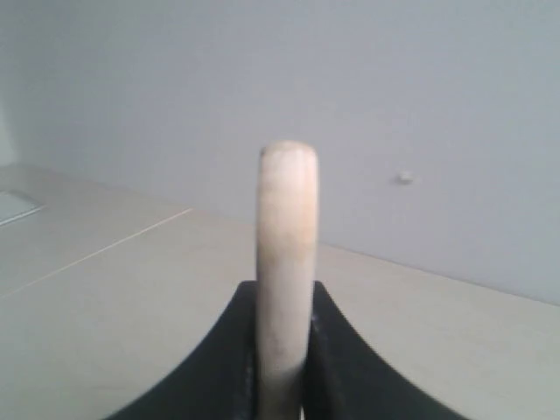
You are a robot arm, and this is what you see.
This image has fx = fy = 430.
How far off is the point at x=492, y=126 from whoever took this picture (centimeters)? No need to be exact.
43 cm
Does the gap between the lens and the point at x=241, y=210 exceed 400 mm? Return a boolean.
True
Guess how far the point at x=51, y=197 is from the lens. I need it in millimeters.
1226 mm
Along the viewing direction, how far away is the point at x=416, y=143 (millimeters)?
499 mm
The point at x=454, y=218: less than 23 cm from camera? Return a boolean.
False
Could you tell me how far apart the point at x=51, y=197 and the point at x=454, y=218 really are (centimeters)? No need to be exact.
111 cm
